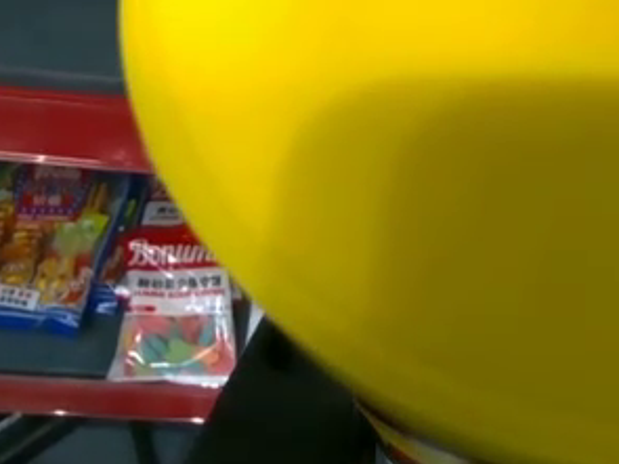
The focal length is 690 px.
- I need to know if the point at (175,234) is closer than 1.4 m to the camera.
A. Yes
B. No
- A.
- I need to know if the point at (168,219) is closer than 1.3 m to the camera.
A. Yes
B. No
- A.
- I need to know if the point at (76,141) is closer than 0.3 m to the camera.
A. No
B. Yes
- A.
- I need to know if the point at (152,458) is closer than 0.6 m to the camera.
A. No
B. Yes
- A.
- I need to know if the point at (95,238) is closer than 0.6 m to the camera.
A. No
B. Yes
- A.
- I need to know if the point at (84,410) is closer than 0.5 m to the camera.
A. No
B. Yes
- A.
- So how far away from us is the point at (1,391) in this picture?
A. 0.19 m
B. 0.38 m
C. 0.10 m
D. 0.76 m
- D.
